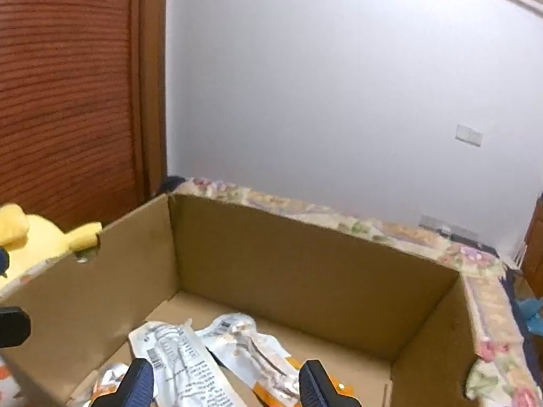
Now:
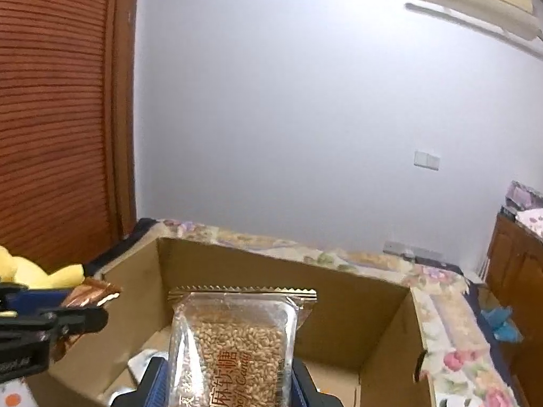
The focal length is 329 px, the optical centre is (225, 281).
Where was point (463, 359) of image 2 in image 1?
[496, 350]
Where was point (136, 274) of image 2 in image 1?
[140, 235]
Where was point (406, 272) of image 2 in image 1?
[444, 250]
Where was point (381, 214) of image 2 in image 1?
[419, 187]
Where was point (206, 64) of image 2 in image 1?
[241, 23]
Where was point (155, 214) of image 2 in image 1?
[185, 172]
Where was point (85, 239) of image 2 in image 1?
[108, 197]
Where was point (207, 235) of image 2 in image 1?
[238, 196]
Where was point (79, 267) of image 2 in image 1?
[97, 226]
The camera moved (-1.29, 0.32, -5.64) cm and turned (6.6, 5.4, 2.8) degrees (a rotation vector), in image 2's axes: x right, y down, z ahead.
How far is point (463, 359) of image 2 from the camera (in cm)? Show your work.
In image 1: (496, 350)
Lens distortion: too large to triangulate
Depth ≈ 74.2 cm
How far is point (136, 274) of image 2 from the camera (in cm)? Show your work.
In image 1: (140, 235)
Lens distortion: small
Without the rotation = (140, 235) rotated by (-6.6, -5.4, -2.8) degrees = (106, 277)
Shift in x = 106 - 136 = -30 px
Pixels from centre = 106 - 225 = -119 px
Depth = (focal length * move right - pixels from centre * move ahead) / shift = (329 * (-1.29) - (-119) * (-5.64)) / (-30) = (-424.41 - 671.16) / (-30) = -1095.57 / (-30) = 36.5 cm
